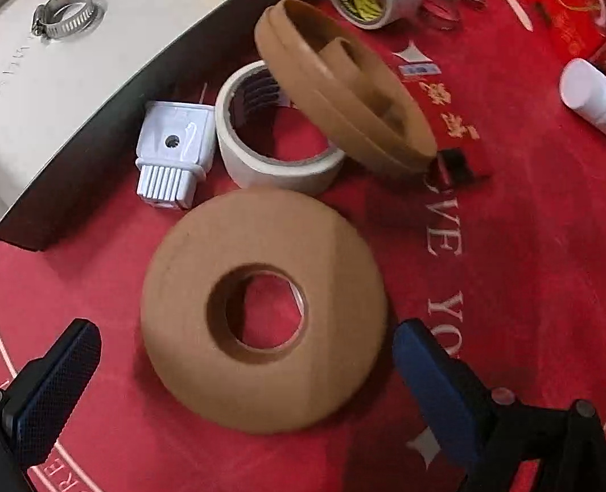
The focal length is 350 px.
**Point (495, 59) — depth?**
The camera is 18.3 cm from point (495, 59).

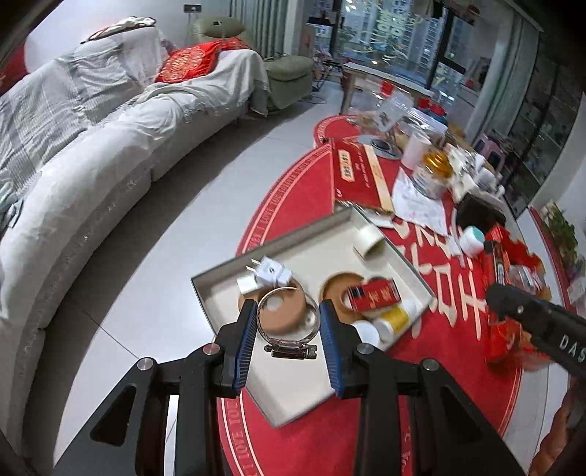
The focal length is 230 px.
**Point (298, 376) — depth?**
The camera is 24.0 cm from point (298, 376).

